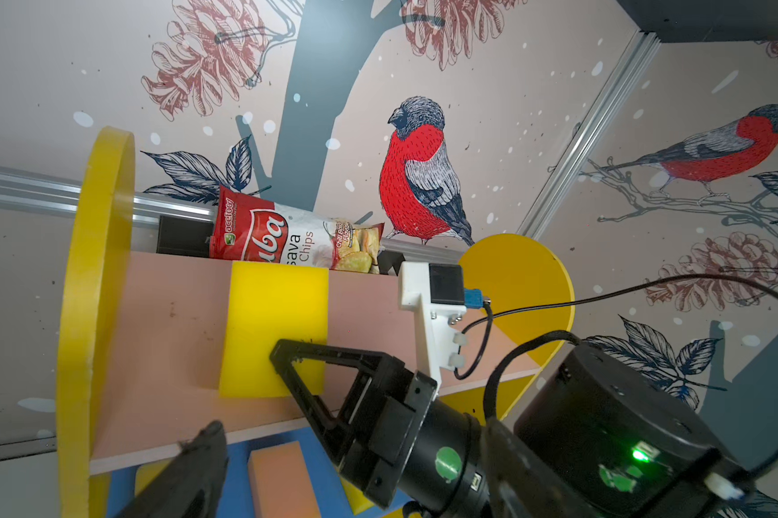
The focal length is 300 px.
In a coordinate system for this image where y increases upward, would the yellow sponge at (278, 295) get a higher y value than the orange sponge at (280, 484)? yes
Would a student be correct in claiming the camera is closer to the yellow sponge at (278, 295) than to the orange sponge at (280, 484)? yes
